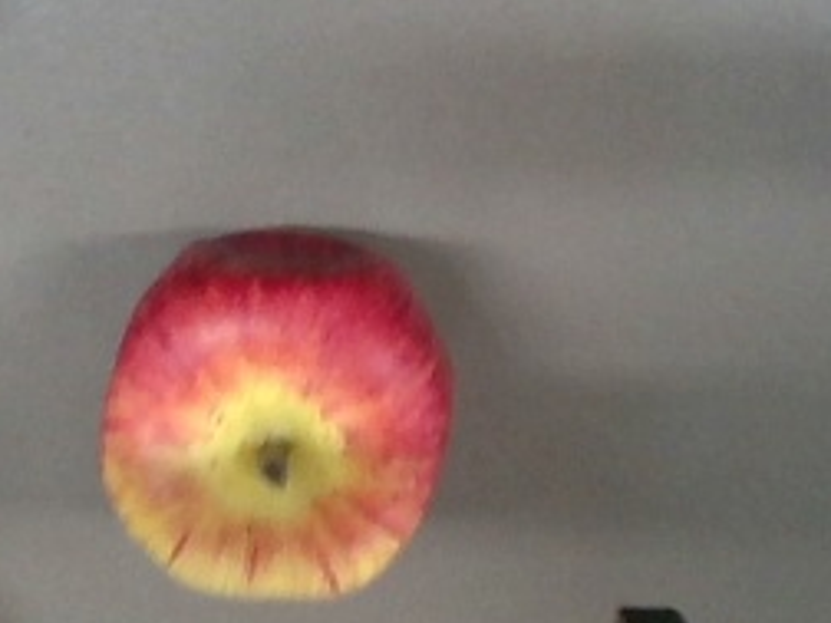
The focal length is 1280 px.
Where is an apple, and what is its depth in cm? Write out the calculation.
Location: (281, 387)
Opposite edges: (103, 413), (450, 413)
Apparent span = 450 - 103 = 347 px
Real span ≈ 6.3 cm
Distance from the camera = focal length · real span / apparent span = 1280 · 6.3 / 347 = 23.2 cm
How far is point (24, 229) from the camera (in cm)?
28.8
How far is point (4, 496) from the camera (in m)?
0.298
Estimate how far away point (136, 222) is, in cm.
28.7
